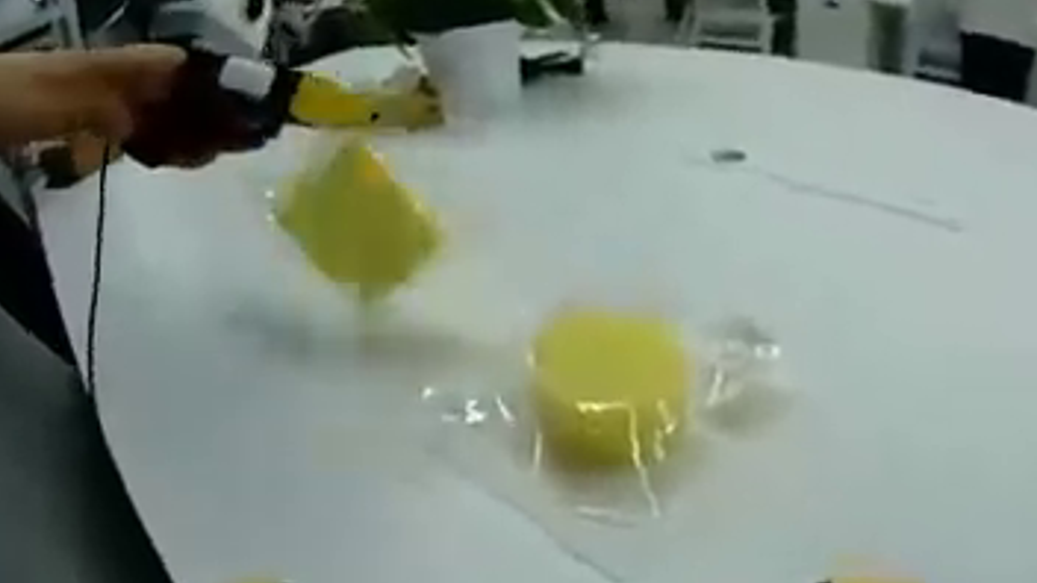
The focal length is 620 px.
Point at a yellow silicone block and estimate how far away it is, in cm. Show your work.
Position in the image: (611, 381)
Edge pixels: (531, 388), (687, 388)
Apparent size = 687 - 531 = 156 px
True size ~ 7.2 cm
Distance = focal length * true size / apparent size = 620 * 7.2 / 156 = 28.6 cm
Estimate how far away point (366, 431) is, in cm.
32.5
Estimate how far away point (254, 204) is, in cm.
66.6
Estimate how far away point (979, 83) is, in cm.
202.6
